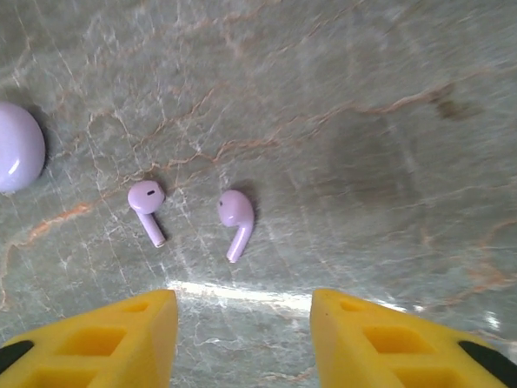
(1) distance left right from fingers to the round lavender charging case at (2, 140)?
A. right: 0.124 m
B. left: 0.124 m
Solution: B. left: 0.124 m
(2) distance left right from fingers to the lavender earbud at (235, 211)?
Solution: Left: 0.003 m.
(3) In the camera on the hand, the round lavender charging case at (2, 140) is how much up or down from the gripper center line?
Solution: Up: 0.013 m.
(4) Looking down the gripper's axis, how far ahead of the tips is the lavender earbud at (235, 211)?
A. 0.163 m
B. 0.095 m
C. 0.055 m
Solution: C. 0.055 m
